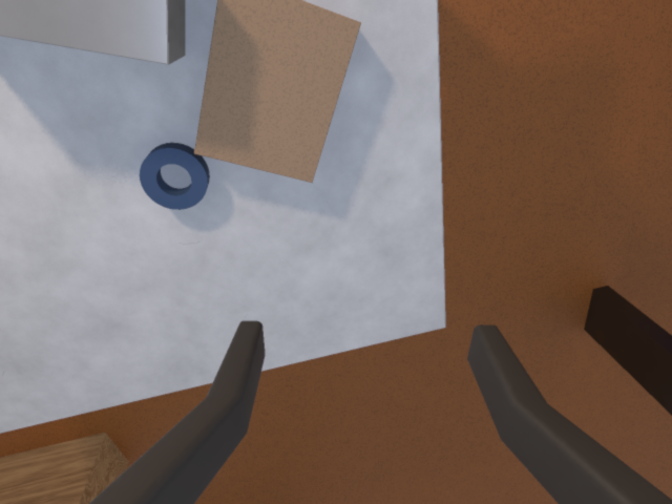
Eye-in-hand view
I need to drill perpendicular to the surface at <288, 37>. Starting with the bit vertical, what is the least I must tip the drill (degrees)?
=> Approximately 0°
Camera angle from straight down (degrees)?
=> Approximately 32°
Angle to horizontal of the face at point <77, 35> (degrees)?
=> Approximately 0°
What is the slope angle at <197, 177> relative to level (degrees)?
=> Approximately 0°
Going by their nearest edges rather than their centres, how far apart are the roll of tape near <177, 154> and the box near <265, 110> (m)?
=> Approximately 0.007m
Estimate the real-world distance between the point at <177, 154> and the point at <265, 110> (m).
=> Approximately 0.094m
